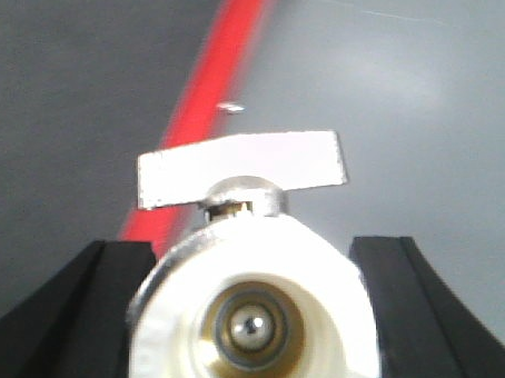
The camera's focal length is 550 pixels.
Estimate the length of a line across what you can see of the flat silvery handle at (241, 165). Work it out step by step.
True span ~ 5.4 cm
Edge pixels: (138, 179), (341, 152)
Span in pixels = sqrt((341 - 138)**2 + (179 - 152)**2) = 205 px
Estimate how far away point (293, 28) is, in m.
1.555
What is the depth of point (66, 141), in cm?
50.6
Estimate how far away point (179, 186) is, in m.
0.128
